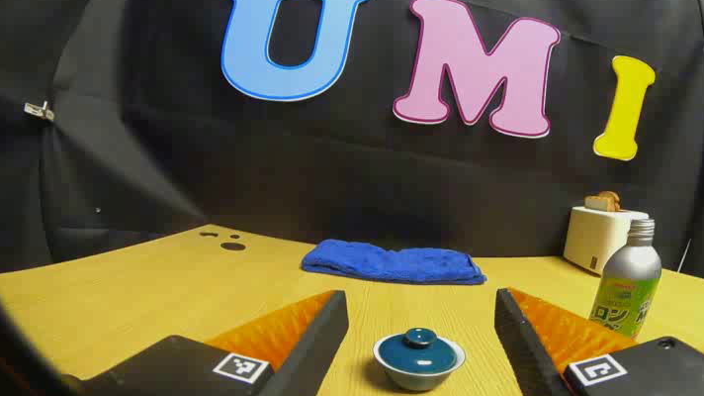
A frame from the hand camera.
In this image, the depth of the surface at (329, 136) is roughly seventy centimetres.
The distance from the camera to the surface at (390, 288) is fifty-four centimetres.
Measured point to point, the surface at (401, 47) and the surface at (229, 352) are seventy-one centimetres apart.
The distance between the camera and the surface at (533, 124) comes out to sixty-five centimetres.
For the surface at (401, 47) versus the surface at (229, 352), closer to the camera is the surface at (229, 352).
